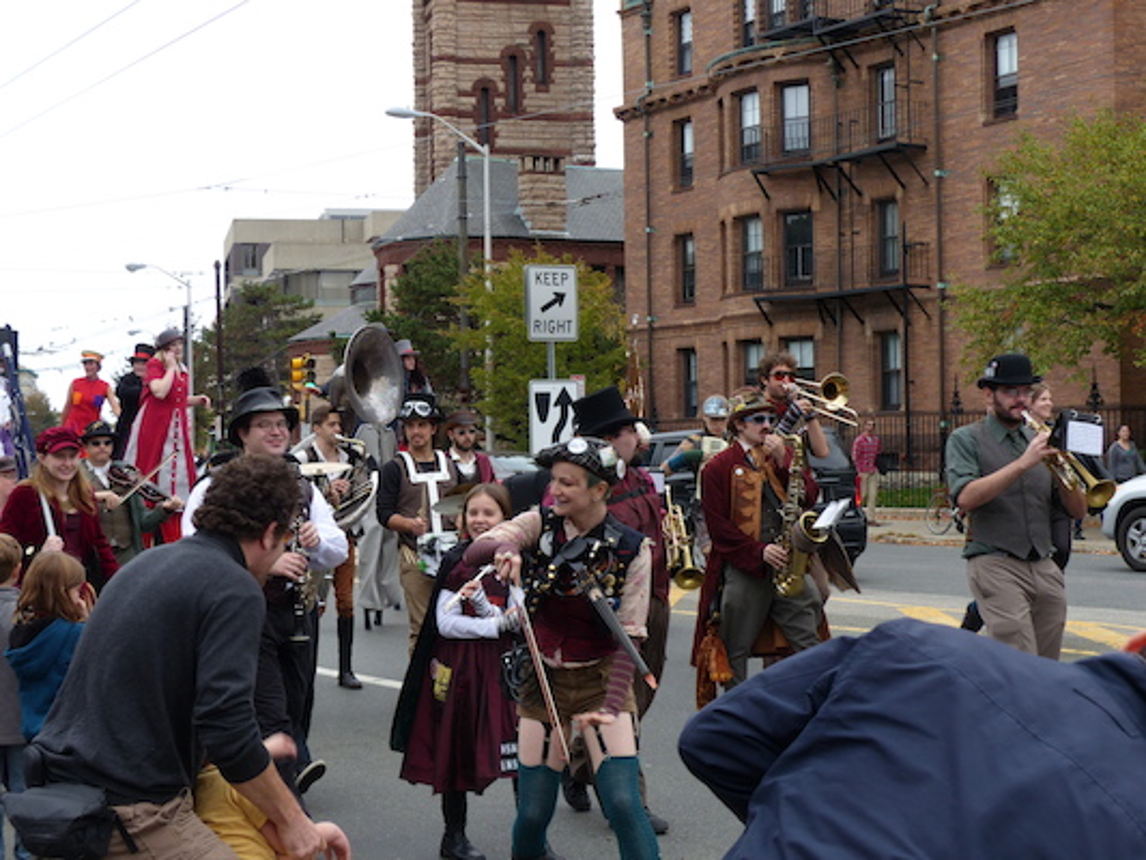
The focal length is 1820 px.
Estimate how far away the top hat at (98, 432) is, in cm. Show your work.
Endpoints: (81, 438), (114, 431)
True size ≈ 22.4 cm
Apparent size = √((114 - 81)² + (438 - 431)²) = 34 px
Distance from the camera = focal length × true size / apparent size = 1820 × 22.4 / 34 = 1199.1 cm
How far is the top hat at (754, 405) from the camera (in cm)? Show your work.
Endpoints: (729, 416), (772, 405)
True size ≈ 20.7 cm
Apparent size = √((772 - 729)² + (416 - 405)²) = 44 px
Distance from the camera = focal length × true size / apparent size = 1820 × 20.7 / 44 = 856.2 cm
